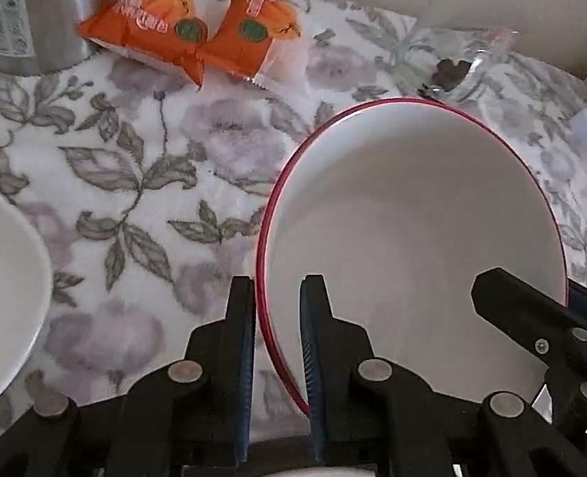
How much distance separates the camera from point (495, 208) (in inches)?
6.11

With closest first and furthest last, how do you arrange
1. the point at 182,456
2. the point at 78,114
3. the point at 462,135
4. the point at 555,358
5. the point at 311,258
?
the point at 182,456, the point at 555,358, the point at 462,135, the point at 311,258, the point at 78,114

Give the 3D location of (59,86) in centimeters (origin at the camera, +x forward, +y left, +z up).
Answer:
(25.8, 16.5, 10.3)

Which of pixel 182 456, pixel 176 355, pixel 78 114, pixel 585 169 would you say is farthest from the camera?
pixel 585 169

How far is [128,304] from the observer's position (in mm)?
230

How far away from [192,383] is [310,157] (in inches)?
3.09

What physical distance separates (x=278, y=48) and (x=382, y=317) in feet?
0.673

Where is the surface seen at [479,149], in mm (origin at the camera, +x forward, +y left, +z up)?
(145, -69, 31)

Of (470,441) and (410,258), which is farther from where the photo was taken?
(410,258)

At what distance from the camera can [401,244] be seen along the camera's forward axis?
0.174 meters

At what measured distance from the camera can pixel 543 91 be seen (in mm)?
459

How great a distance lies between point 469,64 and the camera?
11.47 inches

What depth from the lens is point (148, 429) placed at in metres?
0.066

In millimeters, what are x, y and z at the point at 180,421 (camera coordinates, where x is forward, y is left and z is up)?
(74, 20, -35)

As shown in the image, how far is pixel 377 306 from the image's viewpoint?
172mm

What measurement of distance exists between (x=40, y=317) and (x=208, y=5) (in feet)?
0.814

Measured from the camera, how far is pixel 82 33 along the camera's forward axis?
245mm

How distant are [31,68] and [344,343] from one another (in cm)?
28.6

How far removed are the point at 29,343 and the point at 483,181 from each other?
0.634 ft

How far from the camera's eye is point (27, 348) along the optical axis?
0.152 m

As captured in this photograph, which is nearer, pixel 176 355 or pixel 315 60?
pixel 176 355

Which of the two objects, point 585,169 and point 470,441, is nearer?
point 470,441

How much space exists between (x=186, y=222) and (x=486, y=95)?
34.1cm
